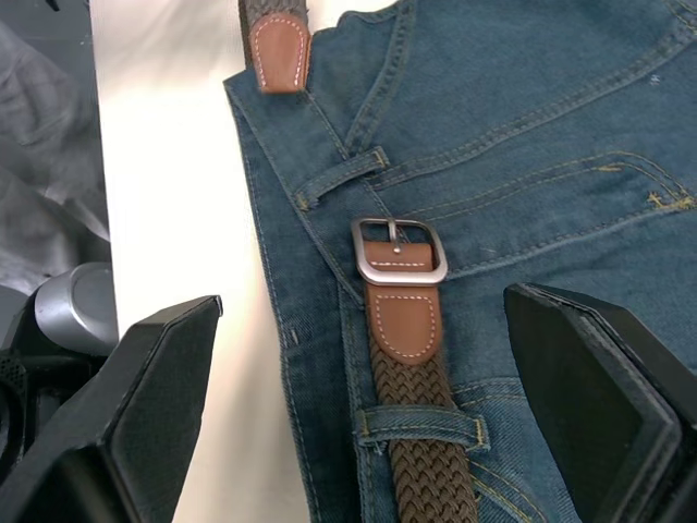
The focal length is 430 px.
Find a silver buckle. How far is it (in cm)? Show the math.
Location: (390, 278)
Endpoints: (355, 252), (443, 252)
Span in pixels = 443 - 355 = 88 px
Physical span ≈ 4.2 cm
Distance = focal length * physical span / span in pixels = 430 * 4.2 / 88 = 20.5 cm
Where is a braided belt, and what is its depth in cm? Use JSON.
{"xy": [429, 467], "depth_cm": 15.4}
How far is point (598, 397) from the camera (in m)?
0.06
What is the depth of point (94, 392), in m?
0.06
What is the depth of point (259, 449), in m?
0.20
